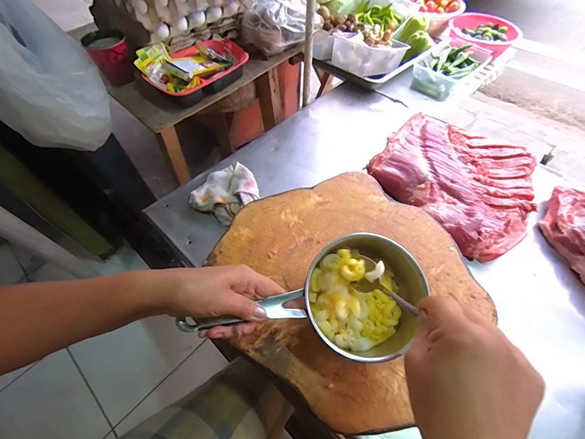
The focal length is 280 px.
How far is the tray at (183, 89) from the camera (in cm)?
63.1
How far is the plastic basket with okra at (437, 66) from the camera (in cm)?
90.8
